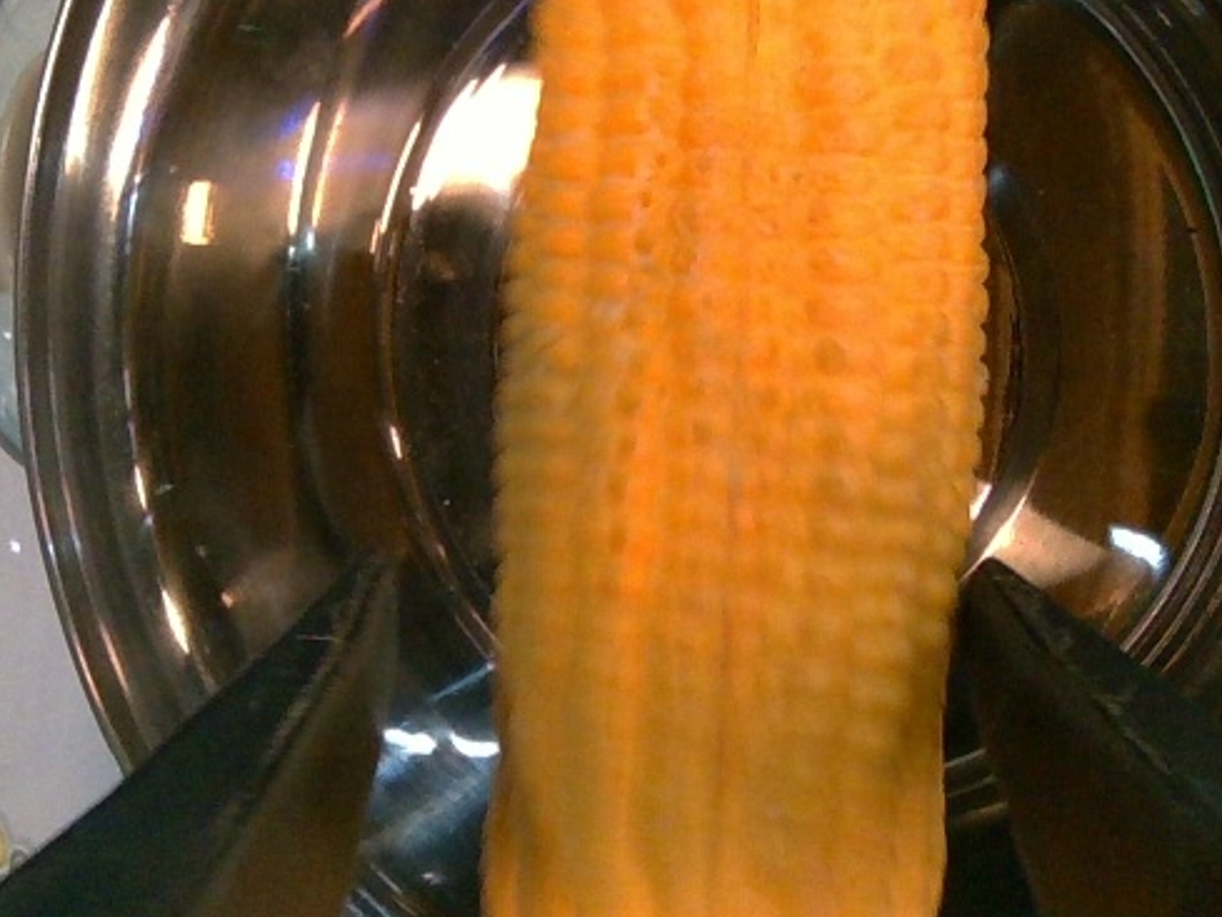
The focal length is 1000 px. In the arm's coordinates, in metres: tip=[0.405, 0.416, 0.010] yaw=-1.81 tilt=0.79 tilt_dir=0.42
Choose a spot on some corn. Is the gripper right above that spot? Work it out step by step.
Corn: at (740, 383)
Spot straight below the gripper: (668, 589)
Error right in the image ≈ 0.014 m
Error up in the image ≈ 0.020 m
Image right, in the arm's axes = (cos(yaw), sin(yaw)) = (cos(-1.81), sin(-1.81)) = (-0.237, -0.972)
Image up, in the arm's axes = (-sin(yaw), cos(yaw)) = (0.972, -0.237)
Move = error right × image right + error up × image up = 0.014 × (-0.237, -0.972) + 0.020 × (0.972, -0.237) = (0.016, -0.018) m
New position = tip + move = (0.405, 0.416) + (0.016, -0.018) = (0.421, 0.398) m
Distance to move = √(0.016² + (-0.018)²) = 0.024 m
Lined up (within 0.02 m)? 0.024 ≥ 0.02, so no
